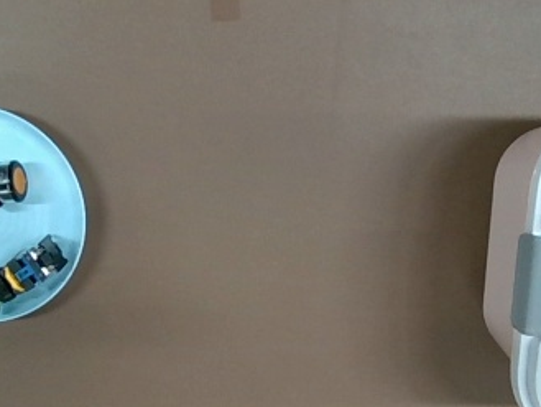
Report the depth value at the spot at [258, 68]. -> around 532 mm
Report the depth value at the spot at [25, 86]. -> around 526 mm
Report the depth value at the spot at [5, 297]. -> around 515 mm
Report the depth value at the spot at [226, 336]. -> around 565 mm
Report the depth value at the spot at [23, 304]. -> around 533 mm
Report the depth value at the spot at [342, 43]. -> around 532 mm
